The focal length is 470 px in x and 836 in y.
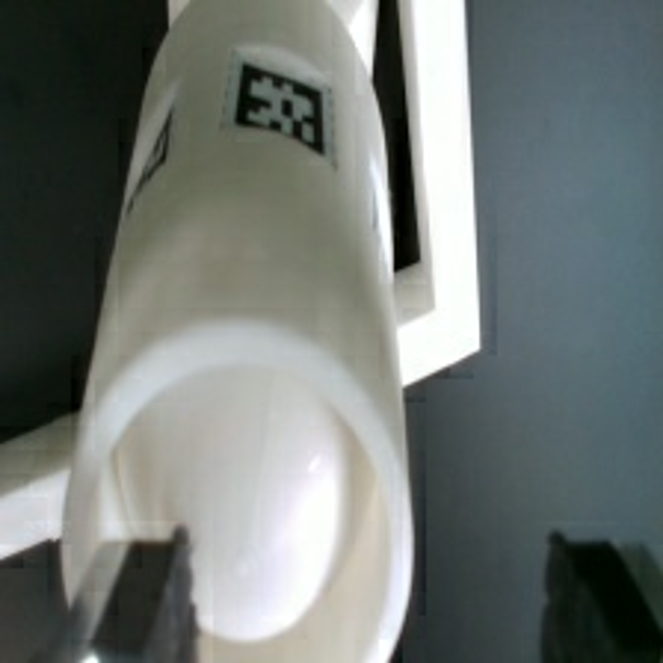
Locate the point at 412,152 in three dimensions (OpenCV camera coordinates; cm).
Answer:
(3.5, -4.5, 21.4)

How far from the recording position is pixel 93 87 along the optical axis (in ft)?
0.676

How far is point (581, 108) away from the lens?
0.229m

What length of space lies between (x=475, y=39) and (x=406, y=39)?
41mm

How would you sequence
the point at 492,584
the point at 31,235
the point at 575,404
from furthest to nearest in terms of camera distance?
the point at 492,584 > the point at 575,404 > the point at 31,235

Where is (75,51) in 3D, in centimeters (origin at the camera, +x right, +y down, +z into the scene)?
(-11.2, -6.6, 20.1)

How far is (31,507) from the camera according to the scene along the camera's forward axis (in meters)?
0.229

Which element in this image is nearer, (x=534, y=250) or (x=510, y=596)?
(x=534, y=250)

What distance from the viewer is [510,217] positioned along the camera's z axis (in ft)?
0.792

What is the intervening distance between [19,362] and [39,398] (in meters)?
0.014

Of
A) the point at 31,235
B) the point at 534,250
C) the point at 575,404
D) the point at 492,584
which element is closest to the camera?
the point at 31,235

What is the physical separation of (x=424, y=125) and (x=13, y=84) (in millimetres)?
177

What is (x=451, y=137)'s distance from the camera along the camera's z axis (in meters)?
0.195

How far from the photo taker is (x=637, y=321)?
0.877ft

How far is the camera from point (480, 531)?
0.302m

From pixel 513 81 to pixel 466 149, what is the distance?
45 millimetres

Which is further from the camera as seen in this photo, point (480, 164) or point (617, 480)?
point (617, 480)

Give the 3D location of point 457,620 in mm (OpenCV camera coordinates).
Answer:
(83, 114, 323)

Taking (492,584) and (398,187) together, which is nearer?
(398,187)

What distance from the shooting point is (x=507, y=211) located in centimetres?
24.1

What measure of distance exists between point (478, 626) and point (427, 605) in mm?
40

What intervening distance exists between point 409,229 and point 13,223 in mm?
190

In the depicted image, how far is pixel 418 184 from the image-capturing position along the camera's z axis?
21.1cm
